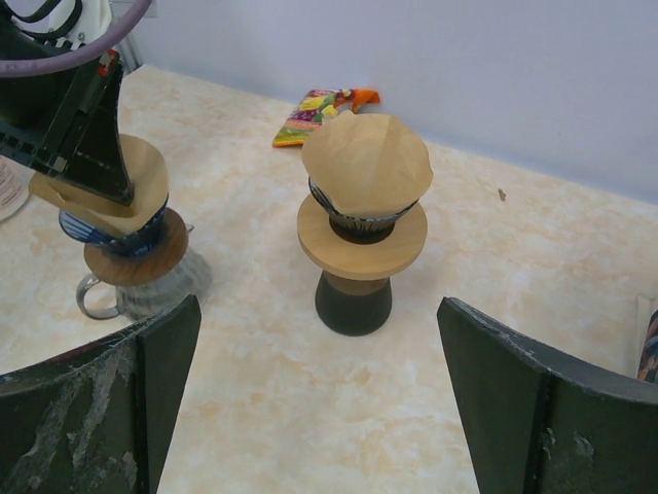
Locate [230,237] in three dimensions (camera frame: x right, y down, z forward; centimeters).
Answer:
(-13.3, -1.8, 54.8)

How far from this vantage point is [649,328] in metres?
0.428

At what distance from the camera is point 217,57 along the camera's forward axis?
772 mm

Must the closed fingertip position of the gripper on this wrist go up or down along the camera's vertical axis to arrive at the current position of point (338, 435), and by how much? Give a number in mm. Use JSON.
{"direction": "down", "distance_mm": 160}

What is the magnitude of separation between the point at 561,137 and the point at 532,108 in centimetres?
6.6

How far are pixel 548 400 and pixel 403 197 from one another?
8.92 inches

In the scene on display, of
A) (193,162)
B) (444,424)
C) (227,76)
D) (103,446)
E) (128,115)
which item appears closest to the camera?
(103,446)

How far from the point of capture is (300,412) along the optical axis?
0.404m

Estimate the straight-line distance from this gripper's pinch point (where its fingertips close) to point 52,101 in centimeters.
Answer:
24.3

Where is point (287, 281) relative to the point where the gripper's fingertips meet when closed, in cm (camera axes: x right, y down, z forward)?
(-4.8, 1.9, 35.3)

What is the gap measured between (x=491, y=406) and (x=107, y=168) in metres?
0.331

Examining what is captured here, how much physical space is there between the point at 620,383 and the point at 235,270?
1.549 feet

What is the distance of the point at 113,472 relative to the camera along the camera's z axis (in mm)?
88

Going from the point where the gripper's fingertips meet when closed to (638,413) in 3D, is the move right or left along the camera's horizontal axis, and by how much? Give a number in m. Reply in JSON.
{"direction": "right", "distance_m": 0.047}

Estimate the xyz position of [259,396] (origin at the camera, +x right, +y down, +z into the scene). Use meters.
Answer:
(-0.071, 0.150, 0.413)

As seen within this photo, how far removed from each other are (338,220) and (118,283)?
21.8 centimetres

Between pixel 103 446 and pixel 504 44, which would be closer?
pixel 103 446

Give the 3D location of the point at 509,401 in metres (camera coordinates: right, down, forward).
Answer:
(0.042, 0.036, 0.094)

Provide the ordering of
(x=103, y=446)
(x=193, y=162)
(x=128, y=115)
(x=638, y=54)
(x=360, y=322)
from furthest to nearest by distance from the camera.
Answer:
(x=128, y=115) > (x=193, y=162) > (x=638, y=54) > (x=360, y=322) > (x=103, y=446)

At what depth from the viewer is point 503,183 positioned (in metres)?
0.617

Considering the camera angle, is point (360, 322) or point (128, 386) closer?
point (128, 386)

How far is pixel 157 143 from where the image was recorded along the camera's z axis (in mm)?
677

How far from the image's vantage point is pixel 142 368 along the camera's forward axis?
10.1 cm

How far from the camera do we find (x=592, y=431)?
0.214 ft

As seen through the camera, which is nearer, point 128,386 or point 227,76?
point 128,386

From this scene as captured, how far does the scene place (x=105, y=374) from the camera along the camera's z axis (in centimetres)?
8.4
